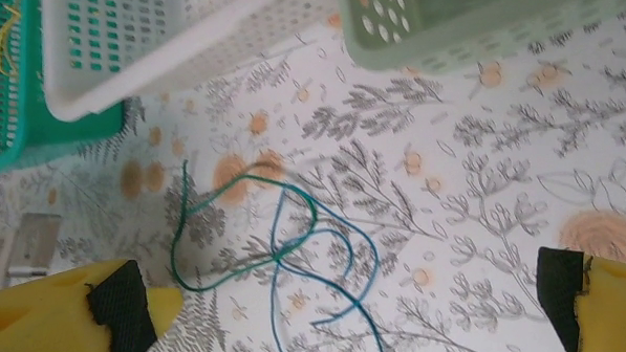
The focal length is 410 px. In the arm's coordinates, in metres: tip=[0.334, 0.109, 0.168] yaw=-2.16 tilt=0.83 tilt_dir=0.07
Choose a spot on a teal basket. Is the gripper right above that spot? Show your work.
Teal basket: at (34, 138)
Where the gripper would land: (500, 227)
Gap right in the image ≈ -0.343 m
Gap up in the image ≈ 0.070 m
Image right, in the arm's axes = (cos(yaw), sin(yaw)) = (cos(-2.16), sin(-2.16)) = (-0.556, -0.831)
Image up, in the arm's axes = (-sin(yaw), cos(yaw)) = (0.831, -0.556)
Move = gap right · image right + gap up · image up = -0.343 · (-0.556, -0.831) + 0.070 · (0.831, -0.556) = (0.249, 0.246) m
Goal = tip + move = (0.334, 0.109) + (0.249, 0.246) = (0.583, 0.355) m
Length of the move = √(0.249² + 0.246²) = 0.350 m
Lined up (within 0.02 m)? 0.350 ≥ 0.02, so no
